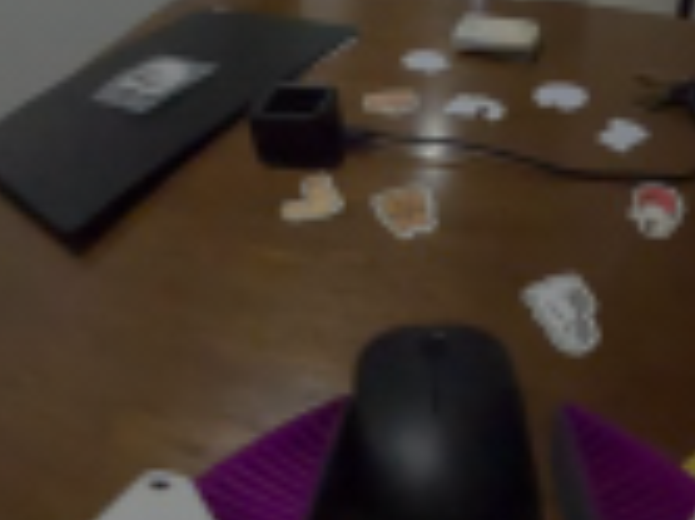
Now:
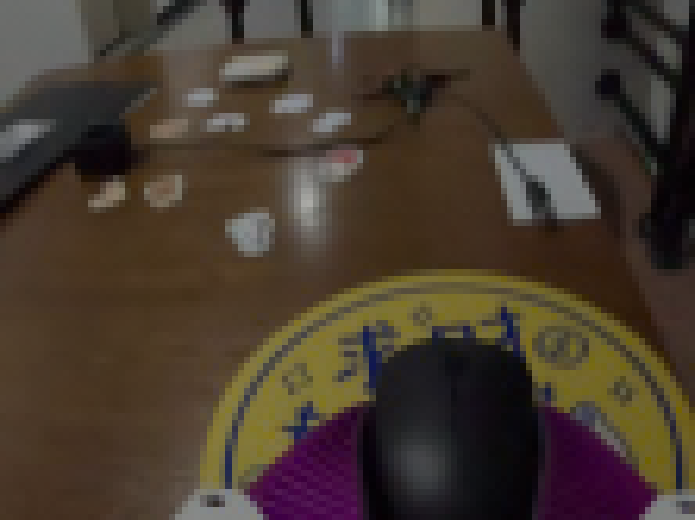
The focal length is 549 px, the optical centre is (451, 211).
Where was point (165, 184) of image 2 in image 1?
[407, 200]
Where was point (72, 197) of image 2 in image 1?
[248, 191]
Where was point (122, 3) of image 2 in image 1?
out of view
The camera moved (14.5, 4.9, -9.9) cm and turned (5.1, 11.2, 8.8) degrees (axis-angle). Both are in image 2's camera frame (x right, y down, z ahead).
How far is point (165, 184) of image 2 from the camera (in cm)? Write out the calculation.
Same point in image 1: (407, 200)
Lens distortion: too large to triangulate
Estimated depth ≈ 39.6 cm
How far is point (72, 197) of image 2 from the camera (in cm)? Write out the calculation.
Same point in image 1: (248, 191)
Lens distortion: too large to triangulate
Estimated depth ≈ 38.3 cm
